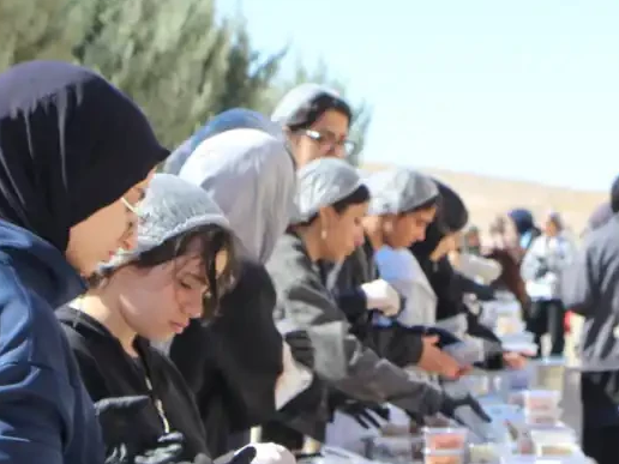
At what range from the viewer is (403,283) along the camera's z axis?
8.70 m

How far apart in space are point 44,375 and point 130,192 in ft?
2.05

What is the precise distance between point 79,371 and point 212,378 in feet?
5.39

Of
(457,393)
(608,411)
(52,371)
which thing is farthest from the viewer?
(608,411)

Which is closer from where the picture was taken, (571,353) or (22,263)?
(22,263)

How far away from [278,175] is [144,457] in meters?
2.28

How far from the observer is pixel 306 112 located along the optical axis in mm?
7402

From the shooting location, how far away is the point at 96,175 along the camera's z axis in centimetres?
286

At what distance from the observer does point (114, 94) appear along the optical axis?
2940 millimetres

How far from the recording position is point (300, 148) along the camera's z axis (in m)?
7.32

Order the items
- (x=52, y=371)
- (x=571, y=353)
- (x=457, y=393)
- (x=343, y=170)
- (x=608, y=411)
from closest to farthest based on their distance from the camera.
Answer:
(x=52, y=371), (x=343, y=170), (x=457, y=393), (x=608, y=411), (x=571, y=353)

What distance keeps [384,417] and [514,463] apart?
99 cm

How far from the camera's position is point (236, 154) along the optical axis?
525 centimetres

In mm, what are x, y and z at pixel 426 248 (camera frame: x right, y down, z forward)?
(580, 83, 10135)

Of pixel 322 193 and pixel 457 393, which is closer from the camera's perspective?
pixel 322 193

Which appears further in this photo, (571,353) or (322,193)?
(571,353)

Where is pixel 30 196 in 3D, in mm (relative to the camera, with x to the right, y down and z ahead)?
(-378, -48, 2828)

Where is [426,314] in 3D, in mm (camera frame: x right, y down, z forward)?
(519, 367, 9061)

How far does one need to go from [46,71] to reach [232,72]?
85.1ft

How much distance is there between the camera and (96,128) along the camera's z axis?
9.36ft

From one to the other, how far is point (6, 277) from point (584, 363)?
6937 millimetres

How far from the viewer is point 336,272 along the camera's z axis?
7.39 metres

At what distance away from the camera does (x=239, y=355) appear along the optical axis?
4.78 meters
